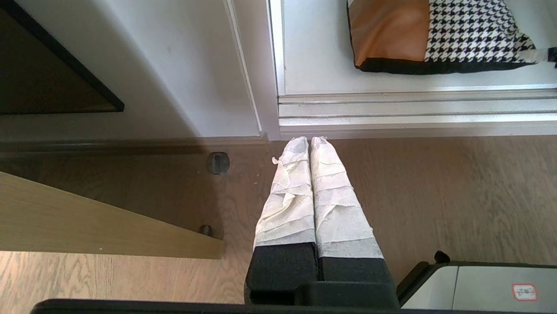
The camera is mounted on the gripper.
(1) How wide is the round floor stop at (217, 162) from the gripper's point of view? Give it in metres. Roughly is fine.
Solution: 0.06
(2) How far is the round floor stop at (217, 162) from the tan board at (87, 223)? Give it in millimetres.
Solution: 537
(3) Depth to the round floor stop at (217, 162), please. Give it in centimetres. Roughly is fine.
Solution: 77
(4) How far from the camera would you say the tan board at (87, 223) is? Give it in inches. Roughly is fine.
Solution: 9
